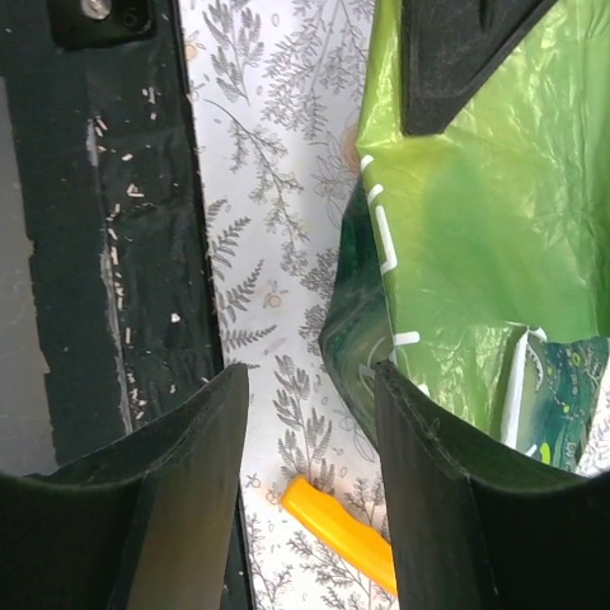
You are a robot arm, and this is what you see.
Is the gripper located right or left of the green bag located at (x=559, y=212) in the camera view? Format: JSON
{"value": "left"}
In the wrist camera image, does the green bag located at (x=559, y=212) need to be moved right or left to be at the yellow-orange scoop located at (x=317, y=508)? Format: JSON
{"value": "left"}
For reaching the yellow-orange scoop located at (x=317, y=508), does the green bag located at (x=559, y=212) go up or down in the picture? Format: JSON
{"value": "down"}
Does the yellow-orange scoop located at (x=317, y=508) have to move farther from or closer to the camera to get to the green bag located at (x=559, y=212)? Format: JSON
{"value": "closer"}
